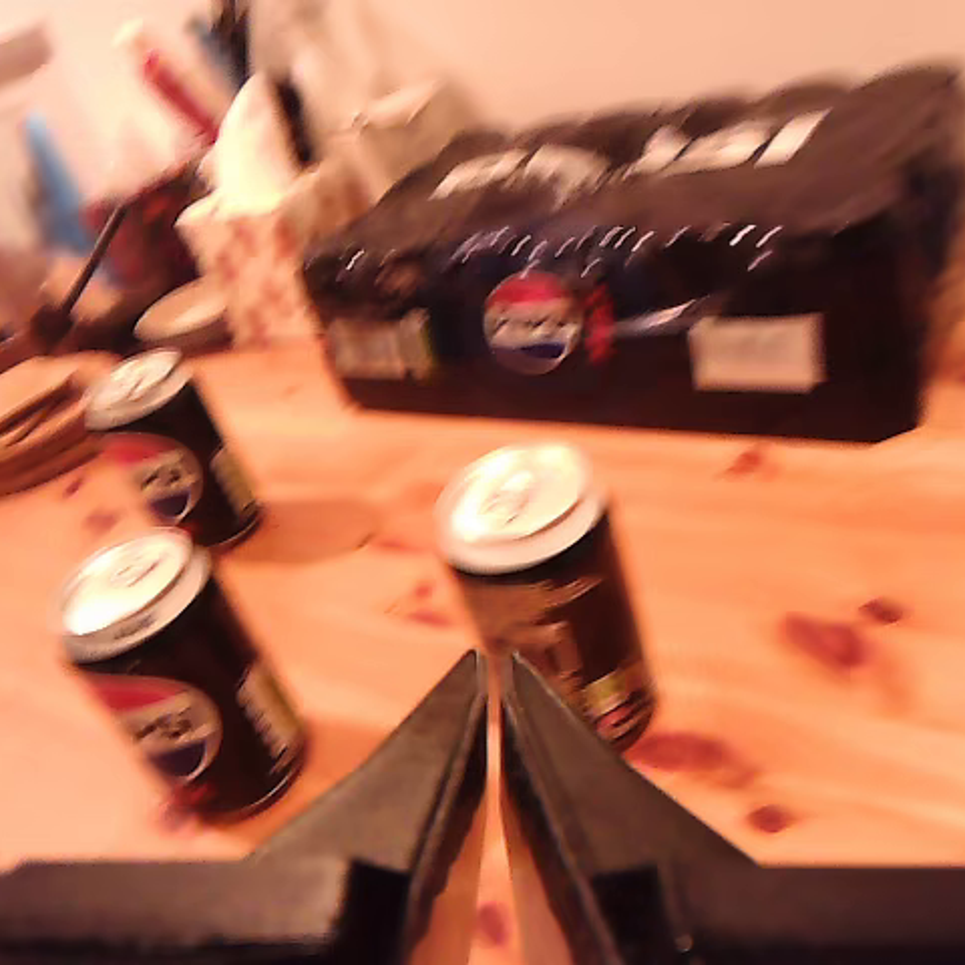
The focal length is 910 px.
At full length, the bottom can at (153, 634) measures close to 0.121 m.
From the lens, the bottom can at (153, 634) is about 0.326 m away.
